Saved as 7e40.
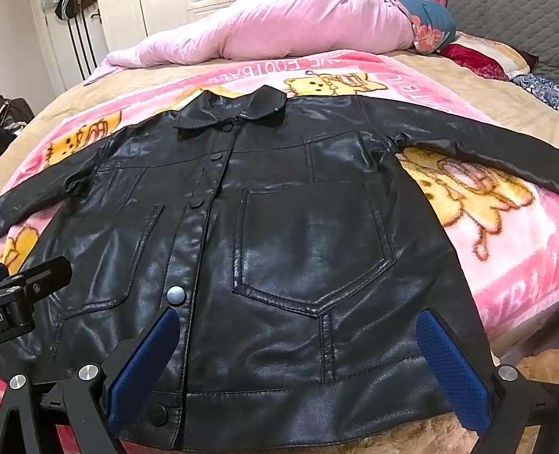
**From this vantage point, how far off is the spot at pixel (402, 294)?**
0.188 meters.

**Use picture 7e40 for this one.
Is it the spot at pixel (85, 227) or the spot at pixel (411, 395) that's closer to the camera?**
The spot at pixel (411, 395).

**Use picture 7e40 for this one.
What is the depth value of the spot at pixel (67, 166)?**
0.427 meters.

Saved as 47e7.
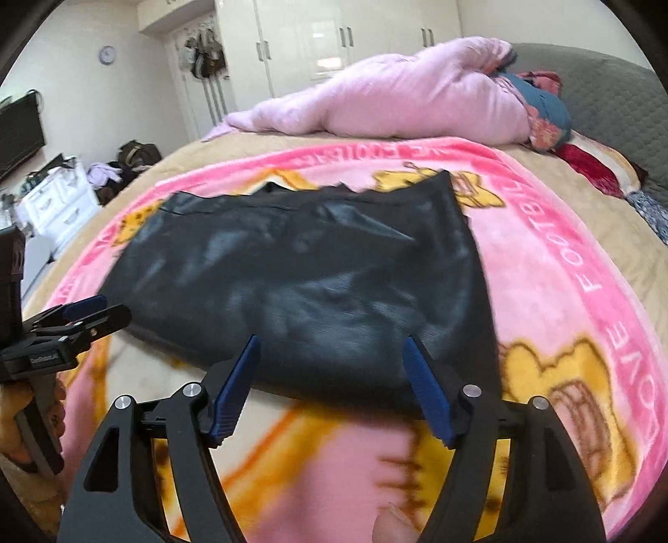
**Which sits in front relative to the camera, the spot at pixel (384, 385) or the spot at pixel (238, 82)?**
The spot at pixel (384, 385).

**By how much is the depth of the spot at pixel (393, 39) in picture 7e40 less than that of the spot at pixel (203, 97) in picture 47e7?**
1.511 meters.

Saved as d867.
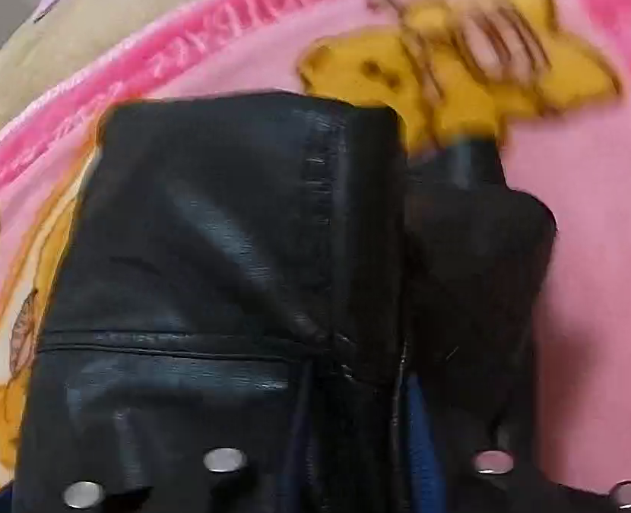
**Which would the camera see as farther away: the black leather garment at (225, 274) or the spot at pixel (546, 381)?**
The spot at pixel (546, 381).

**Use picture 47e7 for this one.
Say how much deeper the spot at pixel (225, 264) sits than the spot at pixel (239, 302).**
0.043 meters.

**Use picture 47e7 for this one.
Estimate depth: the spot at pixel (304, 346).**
0.158 meters.

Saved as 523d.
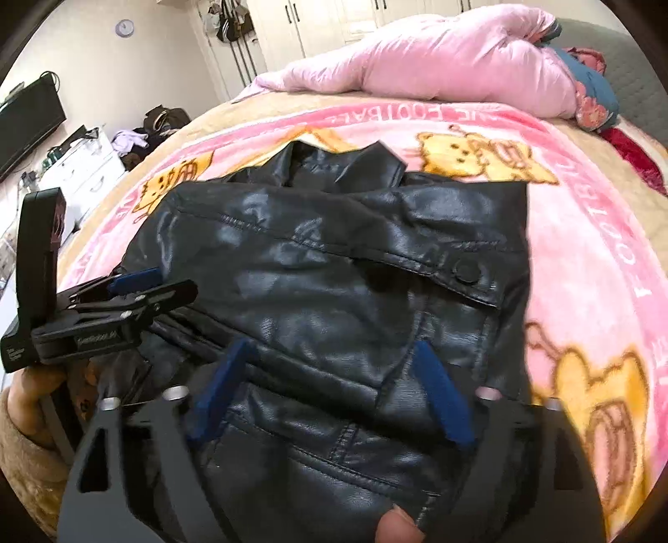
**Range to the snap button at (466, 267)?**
0.122 meters.

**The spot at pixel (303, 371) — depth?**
0.128 meters.

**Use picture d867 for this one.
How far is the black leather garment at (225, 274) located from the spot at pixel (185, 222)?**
0.026 meters.

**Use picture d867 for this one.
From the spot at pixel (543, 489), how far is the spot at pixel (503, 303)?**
0.062 meters.

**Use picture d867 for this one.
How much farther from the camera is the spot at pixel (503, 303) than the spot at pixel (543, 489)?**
0.054 meters.

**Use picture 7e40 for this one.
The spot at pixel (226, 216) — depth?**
0.285 meters.

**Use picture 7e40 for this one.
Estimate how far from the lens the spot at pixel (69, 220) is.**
0.324 meters.

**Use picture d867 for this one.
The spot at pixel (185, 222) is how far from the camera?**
0.138 meters.

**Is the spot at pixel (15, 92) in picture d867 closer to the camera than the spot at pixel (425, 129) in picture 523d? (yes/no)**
No.

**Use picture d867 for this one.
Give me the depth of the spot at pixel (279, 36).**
0.375 meters.

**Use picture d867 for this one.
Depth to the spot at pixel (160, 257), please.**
0.136 meters.

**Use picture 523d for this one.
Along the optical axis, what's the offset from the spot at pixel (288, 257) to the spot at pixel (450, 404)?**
-0.117 meters.

